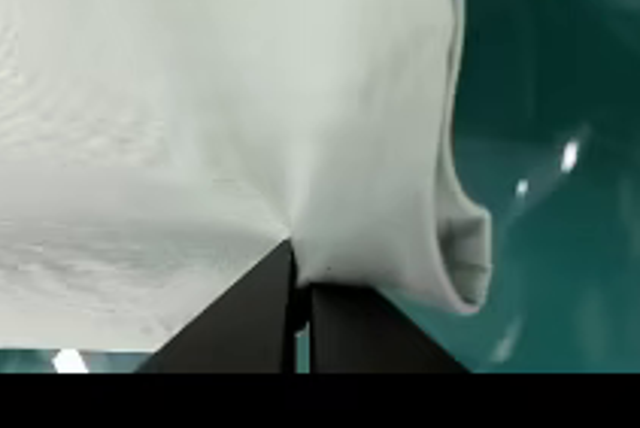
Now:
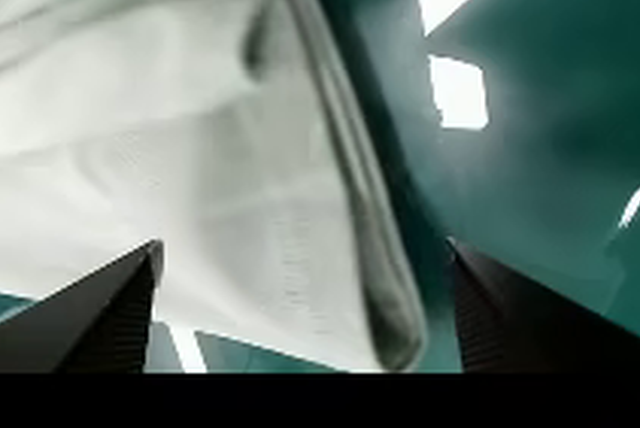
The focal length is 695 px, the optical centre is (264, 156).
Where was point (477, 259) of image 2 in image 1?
on the gripper
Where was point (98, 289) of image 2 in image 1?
on the gripper
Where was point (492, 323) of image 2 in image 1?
on the gripper
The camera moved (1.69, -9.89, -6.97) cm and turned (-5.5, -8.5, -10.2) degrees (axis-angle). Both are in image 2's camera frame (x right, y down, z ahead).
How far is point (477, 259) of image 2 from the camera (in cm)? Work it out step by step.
Match in image 1: it moves with the camera, so can't triangulate
Estimated depth ≈ 15.8 cm
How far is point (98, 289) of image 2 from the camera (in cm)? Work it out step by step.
Match in image 1: it moves with the camera, so can't triangulate
Estimated depth ≈ 13.4 cm
